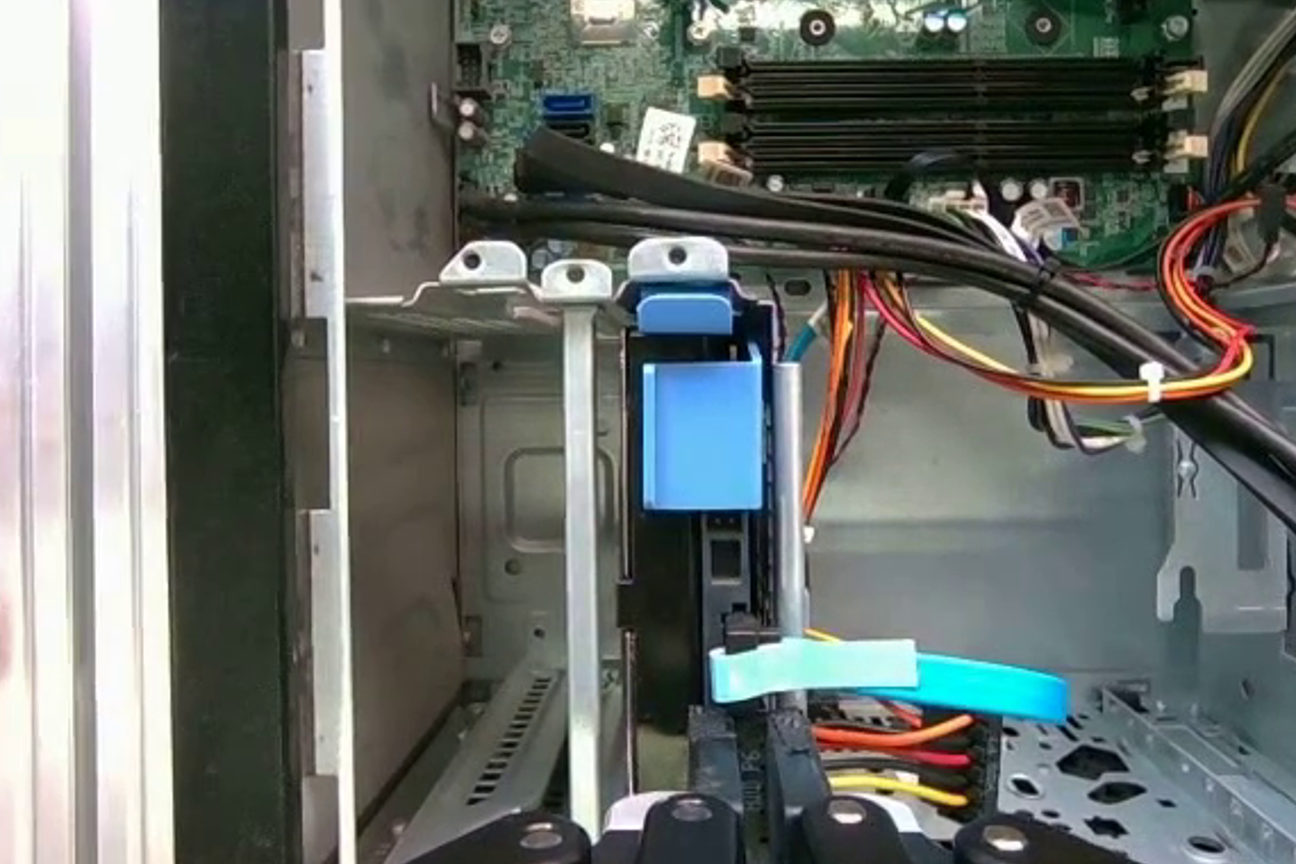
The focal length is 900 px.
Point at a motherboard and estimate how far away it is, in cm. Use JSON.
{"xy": [776, 7], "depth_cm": 29.8}
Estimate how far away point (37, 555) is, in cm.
32.0
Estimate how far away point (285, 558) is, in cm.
14.4
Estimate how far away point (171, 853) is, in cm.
14.4
